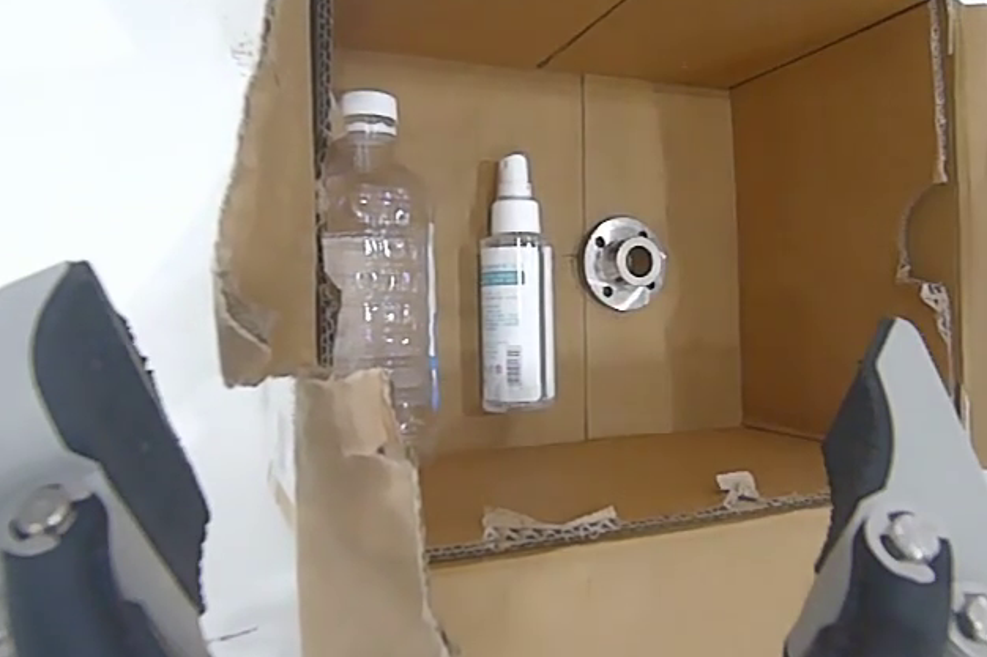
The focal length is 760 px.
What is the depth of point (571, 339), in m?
0.450
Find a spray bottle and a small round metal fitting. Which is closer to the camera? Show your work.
Spray bottle: pixel (519, 293), depth ≈ 40.2 cm
Small round metal fitting: pixel (628, 260), depth ≈ 45.9 cm
Comparison: 40.2 < 45.9
Answer: spray bottle
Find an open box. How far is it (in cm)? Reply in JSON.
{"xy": [618, 618], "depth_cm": 26.5}
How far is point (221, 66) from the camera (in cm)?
38.5
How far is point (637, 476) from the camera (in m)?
0.357
